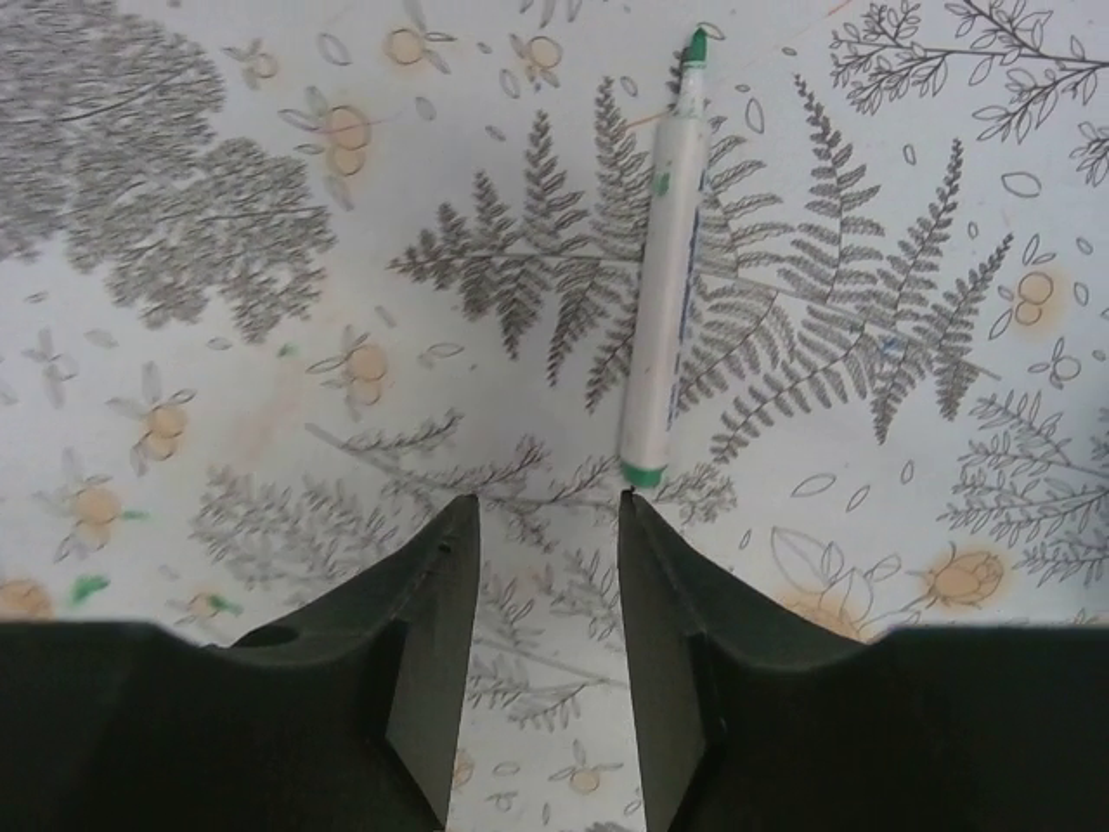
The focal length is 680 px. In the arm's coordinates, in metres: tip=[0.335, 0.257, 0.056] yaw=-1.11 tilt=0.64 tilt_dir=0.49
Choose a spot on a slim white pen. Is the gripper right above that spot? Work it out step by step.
Slim white pen: pixel (683, 134)
Where the gripper would land: (554, 456)
Error right in the image ≈ 0.032 m
Error up in the image ≈ 0.084 m
Image right, in the arm's axes = (cos(yaw), sin(yaw)) = (cos(-1.11), sin(-1.11)) = (0.445, -0.896)
Image up, in the arm's axes = (-sin(yaw), cos(yaw)) = (0.896, 0.445)
Move = error right * image right + error up * image up = 0.032 * (0.445, -0.896) + 0.084 * (0.896, 0.445) = (0.090, 0.009) m
Goal = tip + move = (0.335, 0.257) + (0.090, 0.009) = (0.425, 0.266) m
Length of the move = sqrt(0.090^2 + 0.009^2) = 0.090 m
Lined up (within 0.02 m)? 0.090 >= 0.02, so no
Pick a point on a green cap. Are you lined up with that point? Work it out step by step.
Green cap: pixel (645, 477)
Where the gripper would land: (554, 456)
Error right in the image ≈ 0.026 m
Error up in the image ≈ -0.006 m
Image right, in the arm's axes = (cos(yaw), sin(yaw)) = (cos(-1.11), sin(-1.11)) = (0.445, -0.896)
Image up, in the arm's axes = (-sin(yaw), cos(yaw)) = (0.896, 0.445)
Move = error right * image right + error up * image up = 0.026 * (0.445, -0.896) + (-0.006) * (0.896, 0.445) = (0.006, -0.026) m
Goal = tip + move = (0.335, 0.257) + (0.006, -0.026) = (0.341, 0.231) m
Length of the move = sqrt(0.006^2 + (-0.026)^2) = 0.027 m
Lined up (within 0.02 m)? 0.027 >= 0.02, so no
